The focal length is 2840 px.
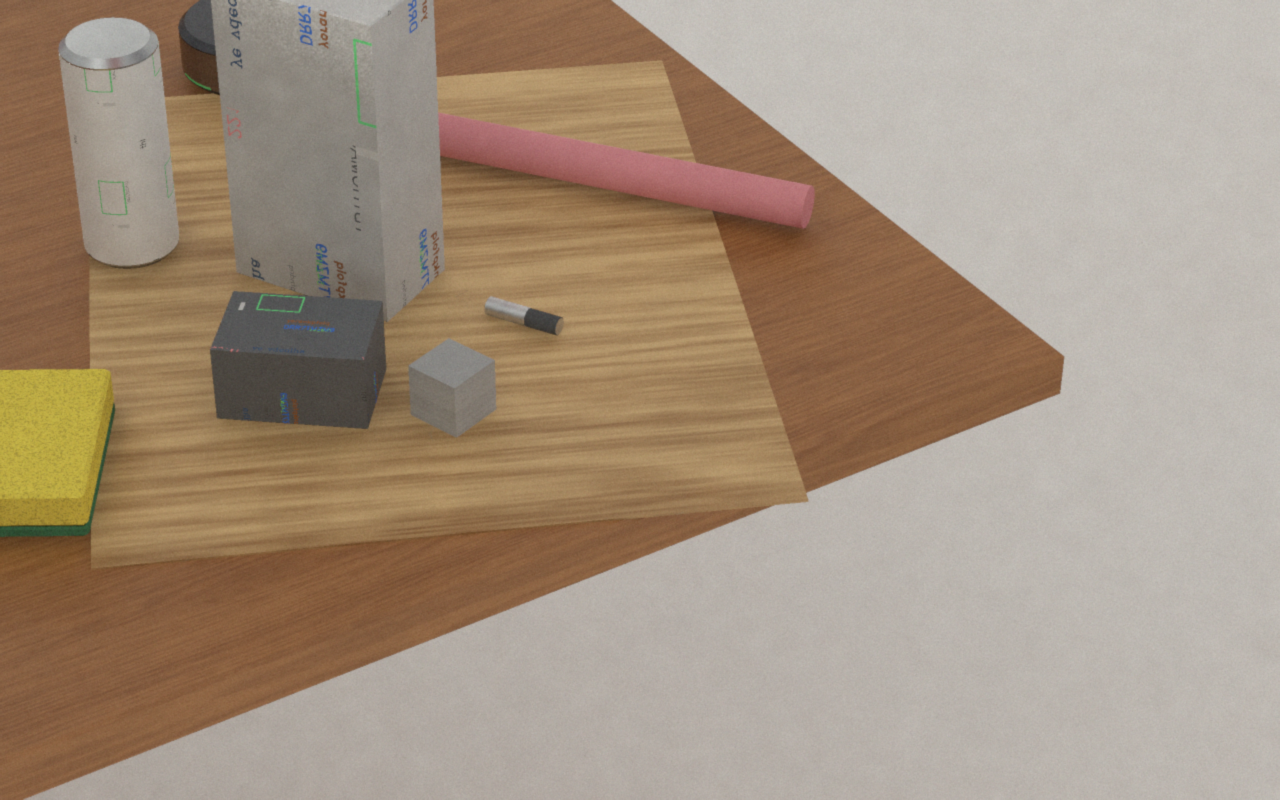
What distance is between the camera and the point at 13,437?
141.5cm

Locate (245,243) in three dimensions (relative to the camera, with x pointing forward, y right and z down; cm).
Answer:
(156.5, -21.8, -8.6)

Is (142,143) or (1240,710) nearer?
(142,143)

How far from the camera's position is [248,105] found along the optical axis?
150.8 cm

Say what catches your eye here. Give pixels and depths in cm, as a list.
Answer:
- box [299, 359]: 144.3 cm
- cube [452, 387]: 144.3 cm

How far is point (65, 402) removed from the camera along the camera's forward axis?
143.9 centimetres

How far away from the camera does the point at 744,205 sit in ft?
5.300

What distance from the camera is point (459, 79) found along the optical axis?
1.757 meters

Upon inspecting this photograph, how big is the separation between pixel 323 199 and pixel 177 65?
11.75 inches

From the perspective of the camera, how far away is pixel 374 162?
4.870 feet

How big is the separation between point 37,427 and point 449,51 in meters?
0.471

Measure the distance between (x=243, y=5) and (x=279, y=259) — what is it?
155mm

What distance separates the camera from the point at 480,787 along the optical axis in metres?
2.540

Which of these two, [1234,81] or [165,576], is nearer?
[165,576]

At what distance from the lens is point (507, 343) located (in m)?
1.529

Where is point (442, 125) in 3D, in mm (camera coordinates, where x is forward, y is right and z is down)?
(1666, -116, -161)

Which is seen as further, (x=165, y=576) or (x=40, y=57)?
(x=40, y=57)

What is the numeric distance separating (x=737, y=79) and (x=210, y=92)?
187.4 cm
